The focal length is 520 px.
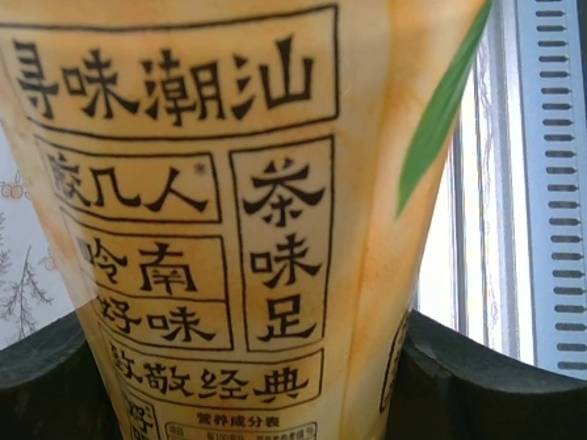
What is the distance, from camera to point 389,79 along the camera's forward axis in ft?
0.18

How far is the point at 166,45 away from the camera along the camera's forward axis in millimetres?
48

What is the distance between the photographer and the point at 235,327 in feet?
0.23

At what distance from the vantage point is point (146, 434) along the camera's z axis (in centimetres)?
8.8

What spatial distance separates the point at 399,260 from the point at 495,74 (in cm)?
32.7

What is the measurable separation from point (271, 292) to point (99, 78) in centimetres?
3.3

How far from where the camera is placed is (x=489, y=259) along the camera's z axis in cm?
34.0

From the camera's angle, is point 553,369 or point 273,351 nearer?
point 273,351

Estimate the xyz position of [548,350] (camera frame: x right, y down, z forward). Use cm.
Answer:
(15.7, 8.0, 33.1)

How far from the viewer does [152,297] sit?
0.07m

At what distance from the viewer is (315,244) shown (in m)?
0.06

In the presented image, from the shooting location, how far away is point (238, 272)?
0.06 meters

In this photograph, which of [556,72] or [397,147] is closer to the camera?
[397,147]

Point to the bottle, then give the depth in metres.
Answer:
(229, 160), 0.056 metres

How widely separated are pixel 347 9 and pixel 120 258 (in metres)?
0.04

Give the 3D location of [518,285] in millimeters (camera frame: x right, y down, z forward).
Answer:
(141, 41, 338)

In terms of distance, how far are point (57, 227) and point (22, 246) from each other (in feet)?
1.05

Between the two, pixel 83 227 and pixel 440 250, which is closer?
pixel 83 227
